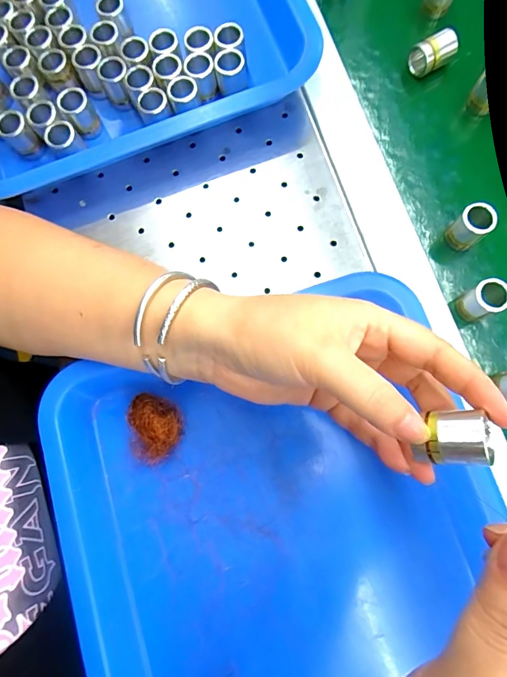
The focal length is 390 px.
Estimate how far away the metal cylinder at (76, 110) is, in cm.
30.7
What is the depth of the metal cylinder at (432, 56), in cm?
31.6
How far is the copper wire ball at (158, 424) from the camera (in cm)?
26.4
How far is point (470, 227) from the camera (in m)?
0.28
